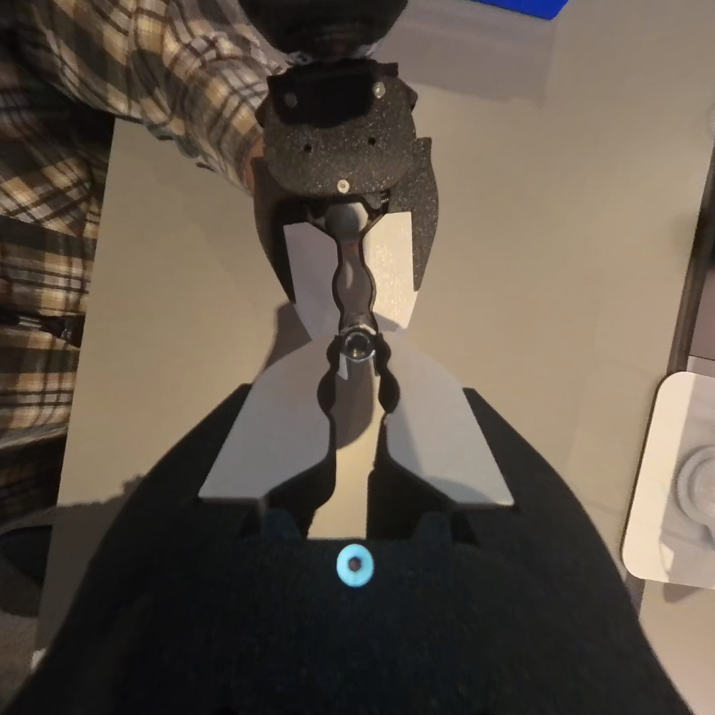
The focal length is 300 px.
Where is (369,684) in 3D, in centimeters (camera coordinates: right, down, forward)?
(0.2, 4.1, 3.8)

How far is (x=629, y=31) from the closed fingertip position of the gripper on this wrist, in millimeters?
448

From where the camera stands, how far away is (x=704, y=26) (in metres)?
0.308

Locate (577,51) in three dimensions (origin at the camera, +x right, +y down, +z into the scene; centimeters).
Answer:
(21.8, -30.4, 29.8)

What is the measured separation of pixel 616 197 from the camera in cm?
30.8

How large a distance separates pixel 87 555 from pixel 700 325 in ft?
2.151

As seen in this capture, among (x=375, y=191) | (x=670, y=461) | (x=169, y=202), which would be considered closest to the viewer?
(x=375, y=191)

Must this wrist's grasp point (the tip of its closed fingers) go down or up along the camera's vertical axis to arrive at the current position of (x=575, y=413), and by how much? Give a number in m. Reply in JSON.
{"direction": "down", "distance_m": 0.068}

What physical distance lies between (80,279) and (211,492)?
12.78 inches

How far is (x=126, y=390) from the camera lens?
0.902 ft

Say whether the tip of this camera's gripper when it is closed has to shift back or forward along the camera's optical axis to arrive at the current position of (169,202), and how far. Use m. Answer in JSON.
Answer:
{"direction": "forward", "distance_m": 0.128}

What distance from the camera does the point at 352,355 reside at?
142mm

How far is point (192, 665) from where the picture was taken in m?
0.039

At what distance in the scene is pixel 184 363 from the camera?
27.8cm

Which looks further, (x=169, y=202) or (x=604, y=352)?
(x=604, y=352)

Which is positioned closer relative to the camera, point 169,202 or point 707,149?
point 169,202

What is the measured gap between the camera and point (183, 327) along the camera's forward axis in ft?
0.909

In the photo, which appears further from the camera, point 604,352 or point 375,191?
point 604,352

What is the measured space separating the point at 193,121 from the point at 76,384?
0.799 feet

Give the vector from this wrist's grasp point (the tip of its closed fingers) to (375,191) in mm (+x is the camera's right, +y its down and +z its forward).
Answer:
(9, -72, 5)

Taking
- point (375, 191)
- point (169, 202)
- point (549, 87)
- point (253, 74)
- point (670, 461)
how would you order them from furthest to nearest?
point (670, 461) → point (549, 87) → point (169, 202) → point (253, 74) → point (375, 191)

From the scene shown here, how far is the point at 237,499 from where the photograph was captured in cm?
6.3

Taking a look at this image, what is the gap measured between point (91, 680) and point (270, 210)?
16.3 cm

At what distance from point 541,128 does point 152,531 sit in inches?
16.48

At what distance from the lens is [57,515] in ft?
0.900

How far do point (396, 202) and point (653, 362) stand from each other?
0.348 metres

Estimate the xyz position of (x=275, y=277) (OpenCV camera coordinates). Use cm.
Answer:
(-7.8, -7.6, 28.2)
